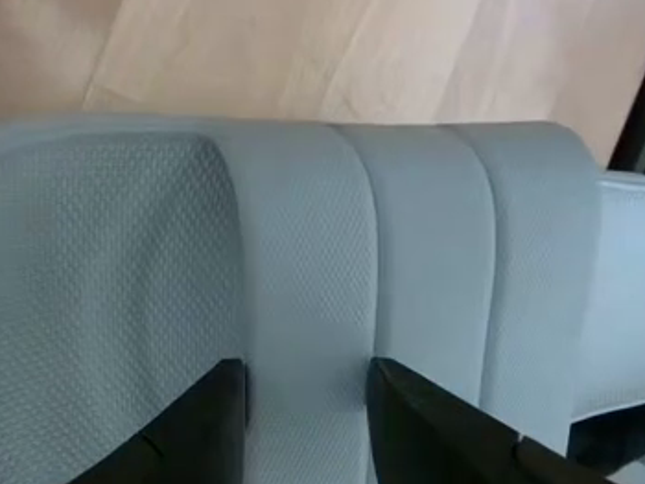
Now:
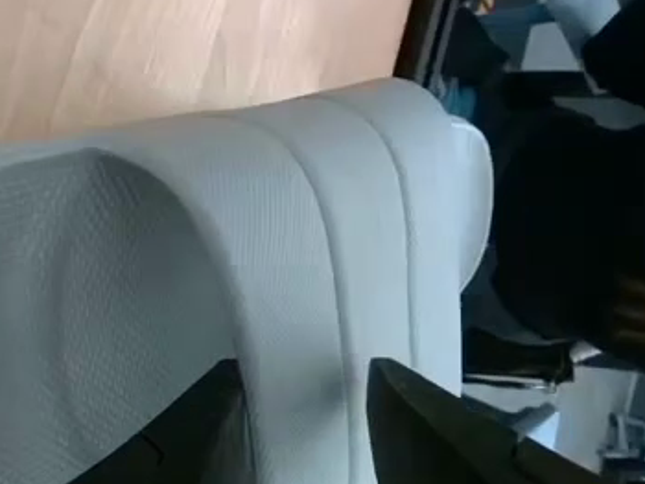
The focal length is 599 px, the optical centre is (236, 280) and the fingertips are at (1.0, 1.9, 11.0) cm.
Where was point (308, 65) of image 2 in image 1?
[539, 96]
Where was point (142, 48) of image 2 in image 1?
[386, 83]
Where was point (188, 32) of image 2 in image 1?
[427, 68]
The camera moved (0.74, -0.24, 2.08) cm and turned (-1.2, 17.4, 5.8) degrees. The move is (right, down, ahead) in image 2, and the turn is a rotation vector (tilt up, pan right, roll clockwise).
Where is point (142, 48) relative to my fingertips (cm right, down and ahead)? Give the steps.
Same point in image 1: (386, 83)
Lens distortion: small
With the camera's turn undone = (386, 83) rotated by (1.2, -17.4, -5.8) degrees = (181, 69)
Disparity in x = 181 - 142 = 39 px
Pixels from centre = 181 - 236 = -55 px
Depth = (focal length * move right - pixels from centre * move ahead) / disparity = (599 * 0.74 - (-55) * 2.08) / 39 = (443.26 - (-114.4)) / 39 = 557.66 / 39 = 14.3 cm
Right of the camera = (x - centre x) * depth / focal length = (142 - 236) * 14.3 / 599 = -2.2 cm
Down from the camera = (y - centre y) * depth / focal length = (48 - 280) * 14.3 / 599 = -5.5 cm
From the fingertips = (right, down, depth) - fingertips = (-2.2, -5.5, 14.3) - (1.0, 1.9, 11.0) = (-3.2, -7.4, 3.3) cm
Between the fingers? no
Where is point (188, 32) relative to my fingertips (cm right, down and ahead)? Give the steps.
Same point in image 1: (427, 68)
Lens distortion: small
With the camera's turn undone = (427, 68) rotated by (1.2, -17.4, -5.8) degrees = (218, 54)
Disparity in x = 218 - 188 = 30 px
Pixels from centre = 218 - 236 = -18 px
Depth = (focal length * move right - pixels from centre * move ahead) / disparity = (599 * 0.74 - (-18) * 2.08) / 30 = (443.26 - (-37.44)) / 30 = 480.7 / 30 = 16.0 cm
Right of the camera = (x - centre x) * depth / focal length = (188 - 236) * 16.0 / 599 = -1.3 cm
Down from the camera = (y - centre y) * depth / focal length = (32 - 280) * 16.0 / 599 = -6.6 cm
From the fingertips = (right, down, depth) - fingertips = (-1.3, -6.6, 16.0) - (1.0, 1.9, 11.0) = (-2.3, -8.5, 5.0) cm
Between the fingers? no
